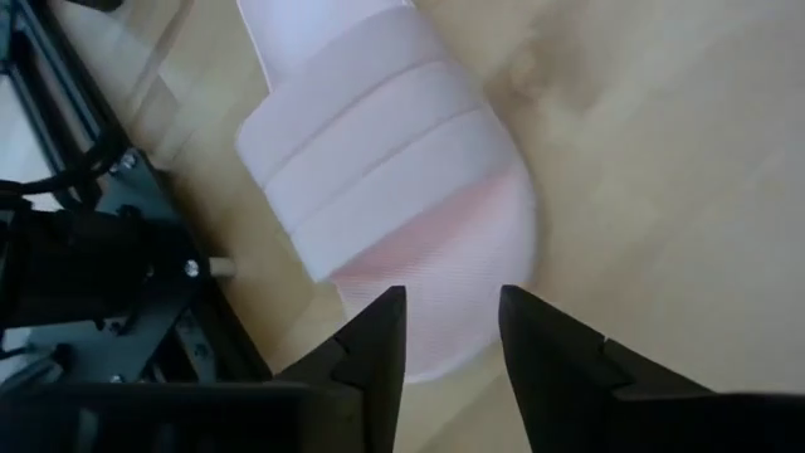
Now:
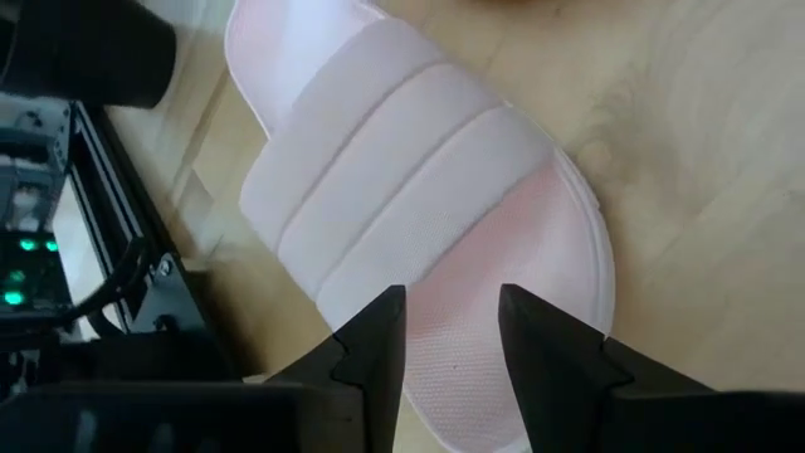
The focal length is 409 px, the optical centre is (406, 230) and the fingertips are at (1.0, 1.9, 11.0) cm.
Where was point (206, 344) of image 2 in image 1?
[174, 229]
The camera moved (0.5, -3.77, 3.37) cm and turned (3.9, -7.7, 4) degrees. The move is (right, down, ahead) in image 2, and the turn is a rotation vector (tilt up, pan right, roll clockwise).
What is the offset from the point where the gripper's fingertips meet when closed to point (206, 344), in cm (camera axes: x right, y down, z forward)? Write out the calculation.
Same point in image 1: (174, 229)
Lens distortion: small
Without the rotation = (174, 229) rotated by (-3.9, 7.7, -4) degrees = (243, 269)
Shift in y = 269 - 344 = -75 px
Pixels from centre = 269 - 230 = 39 px
Depth = (focal length * move down - pixels from centre * move ahead) / shift = (409 * (-3.77) - 39 * 3.37) / (-75) = (-1541.93 - 131.43) / (-75) = -1673.36 / (-75) = 22.3 cm
Right of the camera = (x - centre x) * depth / focal length = (206 - 406) * 22.3 / 409 = -10.9 cm
Down from the camera = (y - centre y) * depth / focal length = (344 - 230) * 22.3 / 409 = 6.2 cm
Offset = (right, down, depth) - fingertips = (-10.9, 6.2, 22.3) - (1.0, 1.9, 11.0) = (-11.9, 4.3, 11.3) cm
Between the fingers? no
